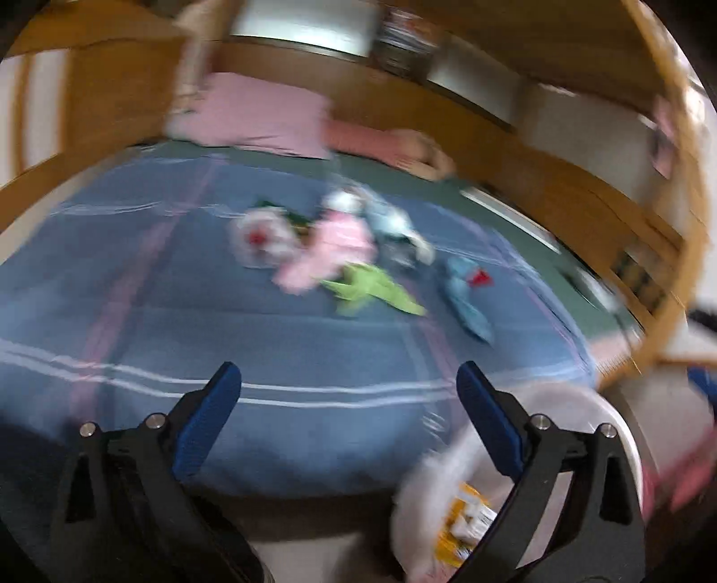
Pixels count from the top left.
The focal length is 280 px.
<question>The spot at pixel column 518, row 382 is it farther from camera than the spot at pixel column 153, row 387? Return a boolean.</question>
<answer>True</answer>
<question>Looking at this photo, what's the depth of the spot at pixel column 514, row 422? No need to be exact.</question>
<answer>Approx. 7 centimetres.</answer>
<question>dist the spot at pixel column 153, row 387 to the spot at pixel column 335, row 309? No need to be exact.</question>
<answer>Approx. 20 centimetres.</answer>
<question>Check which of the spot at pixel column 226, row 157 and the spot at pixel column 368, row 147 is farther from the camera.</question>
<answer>The spot at pixel column 368, row 147.</answer>
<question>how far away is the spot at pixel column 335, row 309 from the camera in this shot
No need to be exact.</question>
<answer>Approx. 30 centimetres.</answer>
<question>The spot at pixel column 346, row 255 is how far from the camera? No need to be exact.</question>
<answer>Approx. 30 centimetres.</answer>
